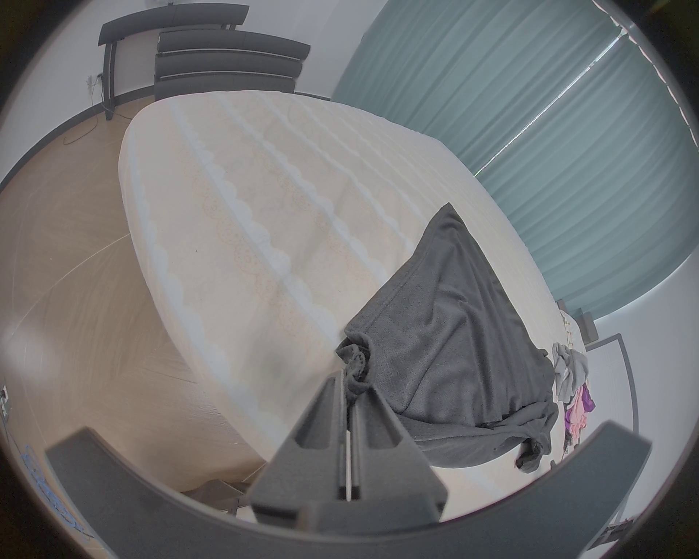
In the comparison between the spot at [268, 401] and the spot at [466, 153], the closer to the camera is the spot at [268, 401].
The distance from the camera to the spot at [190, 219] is twelve centimetres.
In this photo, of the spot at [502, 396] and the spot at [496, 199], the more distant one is the spot at [496, 199].
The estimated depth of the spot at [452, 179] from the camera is fifty-three centimetres.
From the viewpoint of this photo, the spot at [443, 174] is fifty centimetres away.
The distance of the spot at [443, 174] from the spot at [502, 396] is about fifty-nine centimetres.
